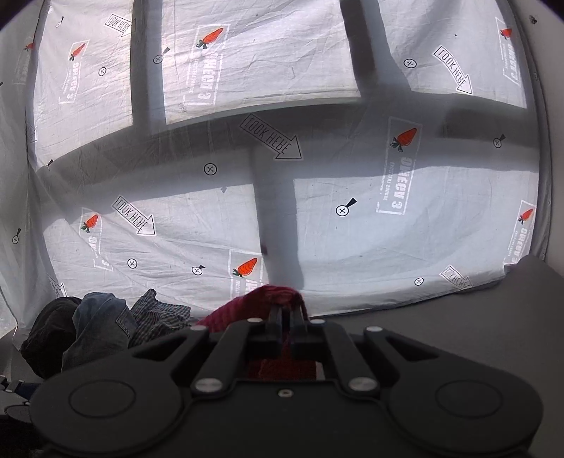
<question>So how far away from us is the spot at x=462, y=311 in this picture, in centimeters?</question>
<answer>57.7 cm</answer>
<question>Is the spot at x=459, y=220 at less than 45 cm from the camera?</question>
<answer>No</answer>
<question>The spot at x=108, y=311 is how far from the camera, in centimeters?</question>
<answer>41.7 cm</answer>
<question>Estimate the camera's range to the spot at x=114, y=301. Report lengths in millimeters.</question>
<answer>457 mm</answer>
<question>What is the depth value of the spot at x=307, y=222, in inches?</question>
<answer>23.1 in</answer>
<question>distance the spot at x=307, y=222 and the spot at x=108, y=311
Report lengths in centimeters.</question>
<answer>46.9 cm</answer>
